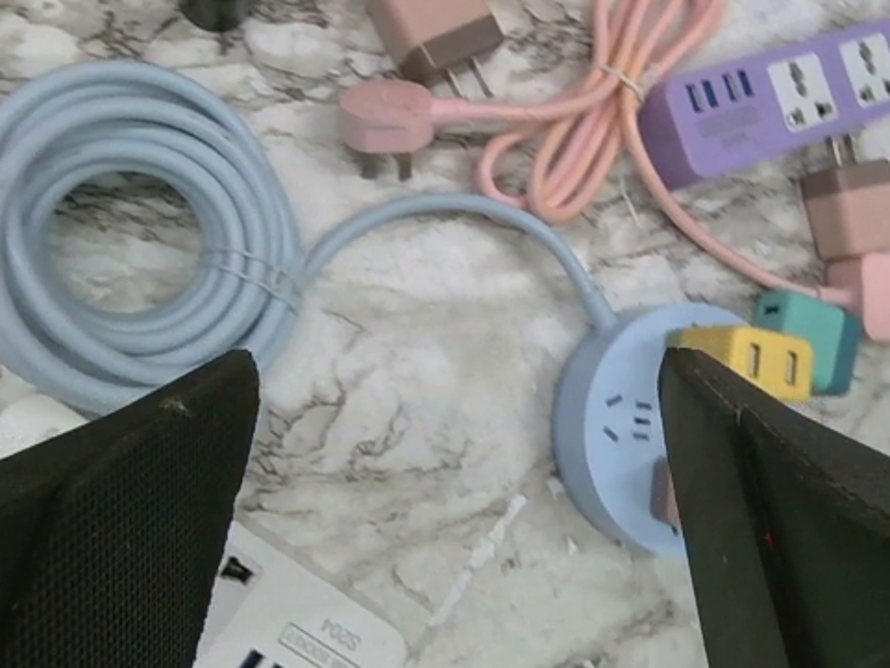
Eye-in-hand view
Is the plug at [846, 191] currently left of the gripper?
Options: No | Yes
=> No
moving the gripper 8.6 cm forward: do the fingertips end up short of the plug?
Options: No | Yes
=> Yes
